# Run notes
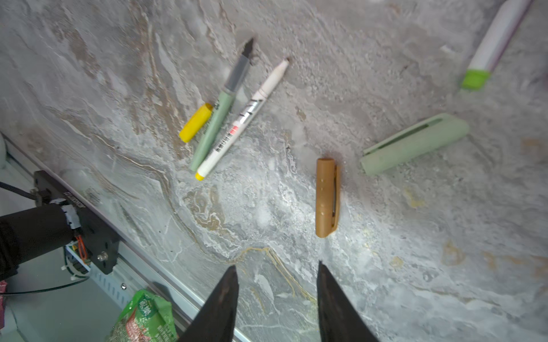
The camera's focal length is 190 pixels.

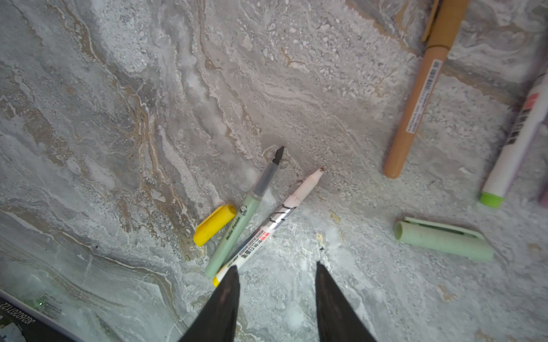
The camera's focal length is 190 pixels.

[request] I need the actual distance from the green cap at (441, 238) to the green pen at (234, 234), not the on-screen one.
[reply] about 14.9 cm
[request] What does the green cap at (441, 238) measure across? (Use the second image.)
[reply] about 1.8 cm
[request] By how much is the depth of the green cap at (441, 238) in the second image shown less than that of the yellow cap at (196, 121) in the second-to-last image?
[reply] 4.4 cm
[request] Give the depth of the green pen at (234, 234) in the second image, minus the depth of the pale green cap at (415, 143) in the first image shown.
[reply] 3.7 cm
